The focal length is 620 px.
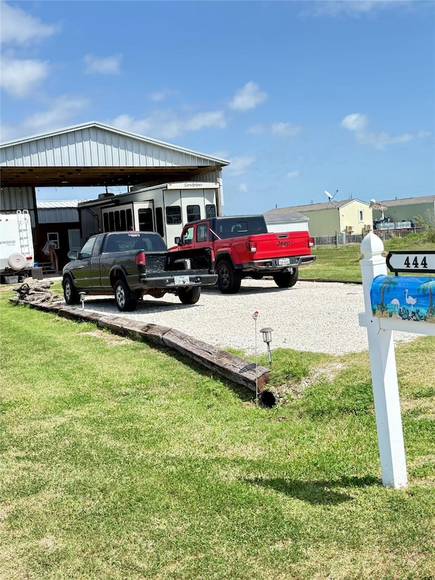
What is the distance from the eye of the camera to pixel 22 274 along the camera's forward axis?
27.7m

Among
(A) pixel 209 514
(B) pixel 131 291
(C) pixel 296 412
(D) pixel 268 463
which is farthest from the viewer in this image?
(B) pixel 131 291

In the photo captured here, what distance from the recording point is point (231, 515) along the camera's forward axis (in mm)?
3781

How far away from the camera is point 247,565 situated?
3215mm

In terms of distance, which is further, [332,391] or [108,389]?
[108,389]

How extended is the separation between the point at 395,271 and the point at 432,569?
1.52 meters

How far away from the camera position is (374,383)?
152 inches

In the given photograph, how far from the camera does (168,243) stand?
2394cm

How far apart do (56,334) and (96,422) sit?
5640 mm

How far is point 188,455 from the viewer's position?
15.9 ft

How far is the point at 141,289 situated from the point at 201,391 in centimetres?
679

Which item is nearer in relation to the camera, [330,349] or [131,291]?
[330,349]

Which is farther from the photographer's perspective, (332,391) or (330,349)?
(330,349)

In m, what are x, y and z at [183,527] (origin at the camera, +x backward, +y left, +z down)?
(-3.66, 0.20, 1.41)

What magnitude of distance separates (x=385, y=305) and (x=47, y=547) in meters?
2.41

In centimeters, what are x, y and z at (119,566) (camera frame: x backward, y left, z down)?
(-330, 52, 148)

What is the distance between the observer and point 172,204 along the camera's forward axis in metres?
23.9

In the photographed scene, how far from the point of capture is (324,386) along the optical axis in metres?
5.97

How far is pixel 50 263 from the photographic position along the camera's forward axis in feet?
112

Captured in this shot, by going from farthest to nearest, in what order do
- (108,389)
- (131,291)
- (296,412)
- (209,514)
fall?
(131,291), (108,389), (296,412), (209,514)

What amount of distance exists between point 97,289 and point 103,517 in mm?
11314

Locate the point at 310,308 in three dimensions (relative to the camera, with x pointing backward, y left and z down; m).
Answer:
(-11.63, -1.76, 0.35)

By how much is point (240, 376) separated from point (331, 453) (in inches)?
78.6
